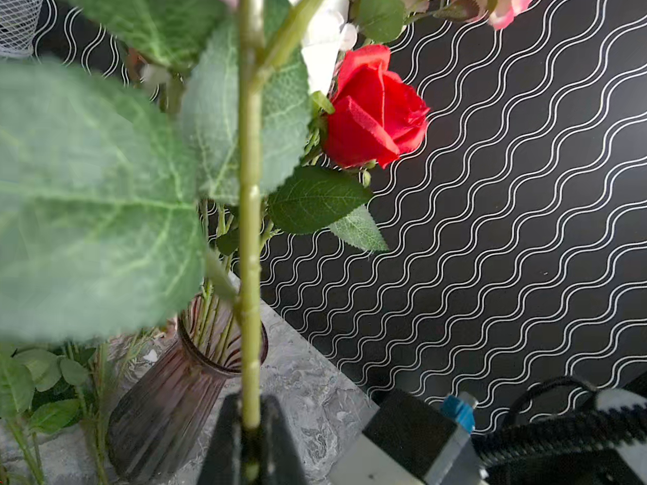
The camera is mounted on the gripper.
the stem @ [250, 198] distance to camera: 6.5 centimetres
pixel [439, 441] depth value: 13.0 centimetres
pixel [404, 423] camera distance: 13.8 centimetres
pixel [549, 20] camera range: 53.8 centimetres
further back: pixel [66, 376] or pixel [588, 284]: Pixel [588, 284]
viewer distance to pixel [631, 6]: 51.5 centimetres
